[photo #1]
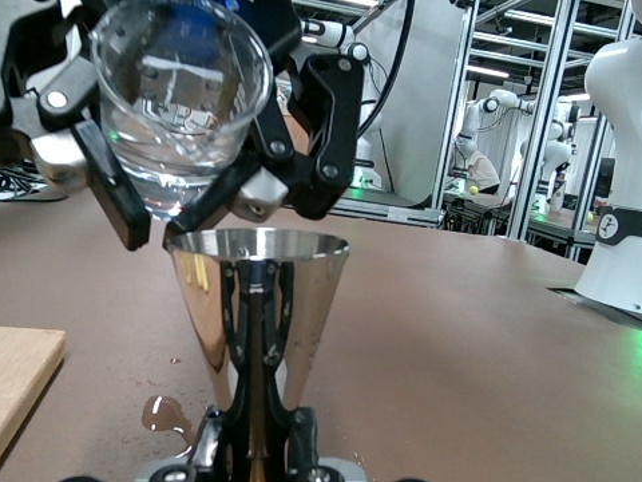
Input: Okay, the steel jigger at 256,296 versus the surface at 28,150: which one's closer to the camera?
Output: The steel jigger at 256,296.
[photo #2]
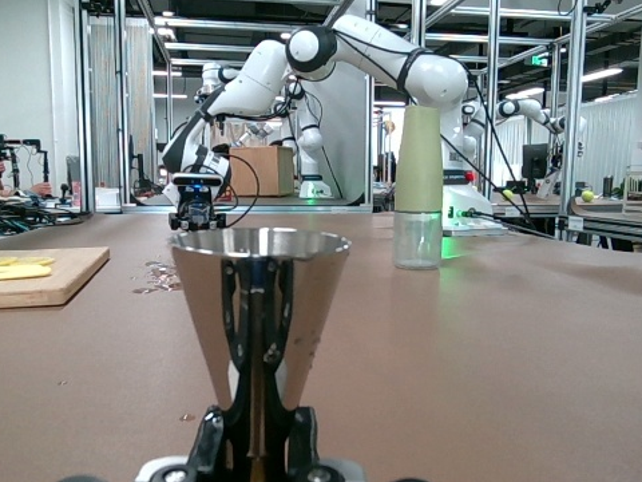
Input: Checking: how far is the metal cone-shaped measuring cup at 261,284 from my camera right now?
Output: Around 11.9 cm.
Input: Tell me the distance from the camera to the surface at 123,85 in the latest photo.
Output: Around 227.6 cm.
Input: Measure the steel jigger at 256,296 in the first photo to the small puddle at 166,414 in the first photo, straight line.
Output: Around 22.0 cm.
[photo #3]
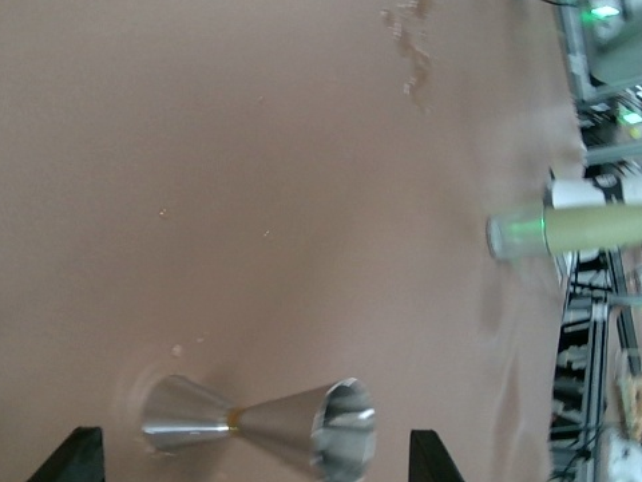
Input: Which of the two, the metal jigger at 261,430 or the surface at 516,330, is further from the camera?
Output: The surface at 516,330.
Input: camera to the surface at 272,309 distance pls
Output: Around 37.1 cm.
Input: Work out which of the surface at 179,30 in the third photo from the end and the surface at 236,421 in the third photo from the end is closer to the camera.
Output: The surface at 236,421 in the third photo from the end.
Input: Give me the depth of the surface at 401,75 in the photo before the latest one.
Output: Around 106.1 cm.
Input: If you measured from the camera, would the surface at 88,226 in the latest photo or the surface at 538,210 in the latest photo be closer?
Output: The surface at 88,226 in the latest photo.
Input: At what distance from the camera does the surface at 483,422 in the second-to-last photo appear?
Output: Around 28.6 cm.
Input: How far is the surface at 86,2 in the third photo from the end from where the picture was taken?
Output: Around 19.9 cm.
